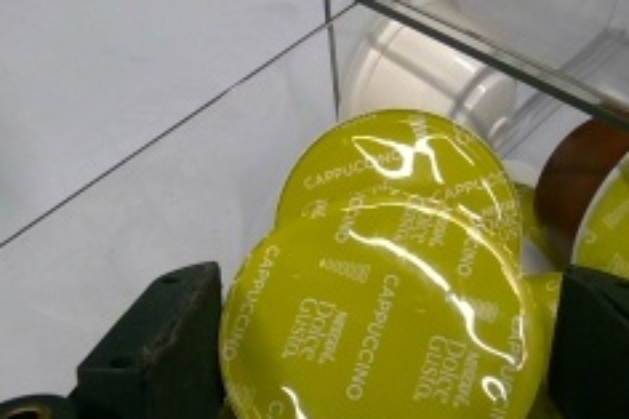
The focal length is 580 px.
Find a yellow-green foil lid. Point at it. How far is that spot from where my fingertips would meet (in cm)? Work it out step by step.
Where the fingertips would meet: at (388, 321), depth ≈ 11.2 cm
Yellow-green foil lid: at (379, 334), depth ≈ 8.3 cm
Ahead = object depth − fingertip depth = 8.3 − 11.2 = -2.9 cm
Right of the fingertips ≈ -0.4 cm
Down from the fingertips ≈ 0.0 cm
Distance = √(ahead² + right² + down²) = √((-2.9)² + (-0.4)² + 0.0²) = 2.9 cm
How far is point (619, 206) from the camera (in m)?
0.12
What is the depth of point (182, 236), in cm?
13.9
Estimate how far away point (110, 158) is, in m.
0.27
